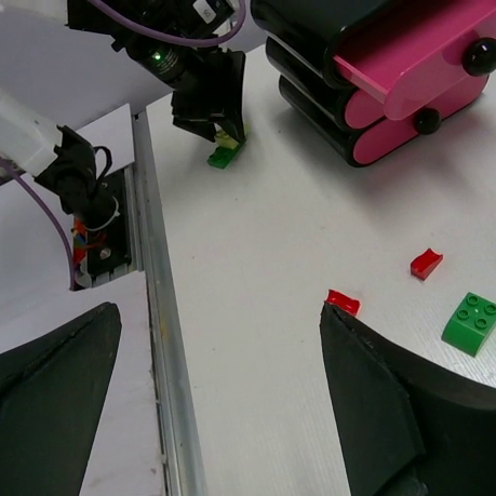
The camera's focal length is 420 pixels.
To push the dark knob near (483, 54) off the farther of the photo's left and right edges, which side of it do I poke, left or right?
Answer:
Right.
If a scanner read this picture from top to bottom, which of the green brick near (477, 316) or the dark knob near (483, 54) would get scanned first?
Answer:
The dark knob.
